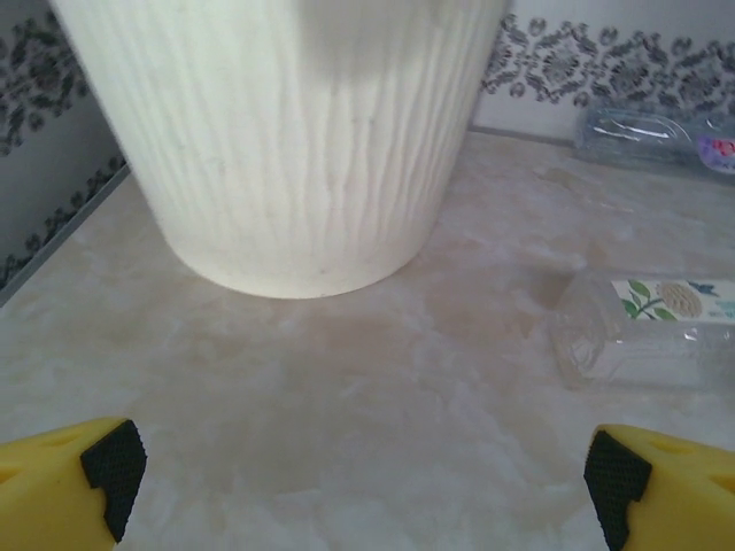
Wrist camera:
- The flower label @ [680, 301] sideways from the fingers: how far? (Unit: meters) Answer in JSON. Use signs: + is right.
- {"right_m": 0.167}
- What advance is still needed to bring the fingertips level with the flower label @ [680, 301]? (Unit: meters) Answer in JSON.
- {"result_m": 0.138}
